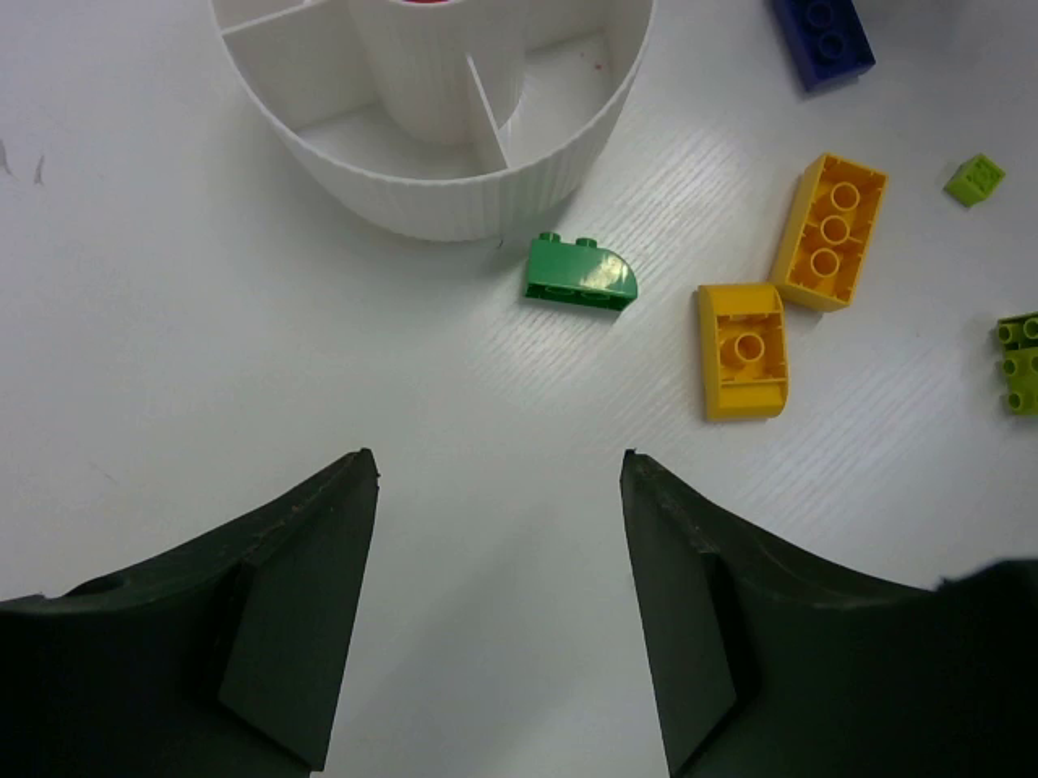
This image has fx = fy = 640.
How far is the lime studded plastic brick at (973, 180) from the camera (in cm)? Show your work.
Real size ~ 1.9 cm
Endpoints: (961, 169), (990, 194)
Size in pixels = sqrt((990 - 961)**2 + (194 - 169)**2) = 38 px
Distance = focal length * real size / size in pixels = 640 * 1.9 / 38 = 32.0 cm
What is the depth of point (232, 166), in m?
0.294
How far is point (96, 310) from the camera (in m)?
0.288
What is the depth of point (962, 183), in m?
0.298
